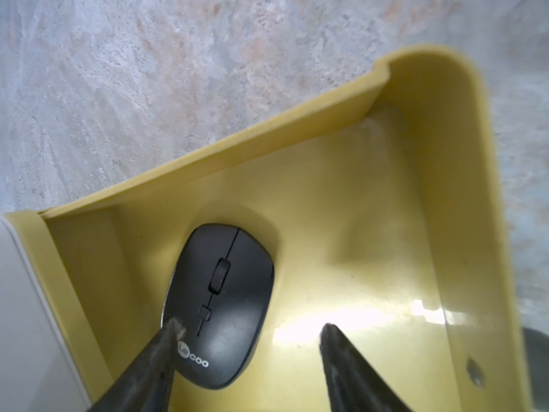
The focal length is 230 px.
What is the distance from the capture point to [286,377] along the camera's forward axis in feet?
0.494

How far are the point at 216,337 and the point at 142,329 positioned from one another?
6.6 cm

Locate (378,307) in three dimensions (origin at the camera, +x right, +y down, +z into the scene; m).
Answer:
(0.054, 0.049, 0.126)

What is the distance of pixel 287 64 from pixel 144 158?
11.1 centimetres

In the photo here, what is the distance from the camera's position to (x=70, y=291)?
0.106 m

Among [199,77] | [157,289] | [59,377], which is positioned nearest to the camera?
[59,377]

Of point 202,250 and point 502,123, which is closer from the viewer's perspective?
point 502,123

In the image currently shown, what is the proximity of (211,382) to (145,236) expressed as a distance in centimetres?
10.0

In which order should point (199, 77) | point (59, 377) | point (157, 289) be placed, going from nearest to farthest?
point (59, 377) → point (199, 77) → point (157, 289)

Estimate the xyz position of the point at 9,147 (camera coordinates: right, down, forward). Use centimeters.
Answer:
(-26.4, -5.4, 20.5)

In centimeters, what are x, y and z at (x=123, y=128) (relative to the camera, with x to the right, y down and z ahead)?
(-10.9, -5.2, 15.7)

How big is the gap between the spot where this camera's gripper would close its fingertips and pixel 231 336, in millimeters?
47

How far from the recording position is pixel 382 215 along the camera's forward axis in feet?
0.388

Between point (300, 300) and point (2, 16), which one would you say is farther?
point (2, 16)

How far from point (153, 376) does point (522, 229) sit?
0.490 ft

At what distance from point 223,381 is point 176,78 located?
0.176 meters

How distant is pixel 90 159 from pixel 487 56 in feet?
0.796

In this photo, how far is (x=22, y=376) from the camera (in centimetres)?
8.3

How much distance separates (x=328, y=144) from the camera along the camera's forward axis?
11.9cm

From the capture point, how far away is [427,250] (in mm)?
116

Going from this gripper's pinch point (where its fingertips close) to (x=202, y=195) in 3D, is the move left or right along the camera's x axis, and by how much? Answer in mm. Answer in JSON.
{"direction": "left", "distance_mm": 39}

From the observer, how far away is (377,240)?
0.121 meters

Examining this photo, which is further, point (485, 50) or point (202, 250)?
point (202, 250)

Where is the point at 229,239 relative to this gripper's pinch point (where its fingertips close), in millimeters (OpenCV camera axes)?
(-19, -33, 36)

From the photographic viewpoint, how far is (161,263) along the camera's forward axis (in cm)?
16.2

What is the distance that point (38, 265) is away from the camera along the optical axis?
0.308 ft

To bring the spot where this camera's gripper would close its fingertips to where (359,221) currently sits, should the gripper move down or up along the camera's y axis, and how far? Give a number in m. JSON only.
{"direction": "up", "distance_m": 0.043}
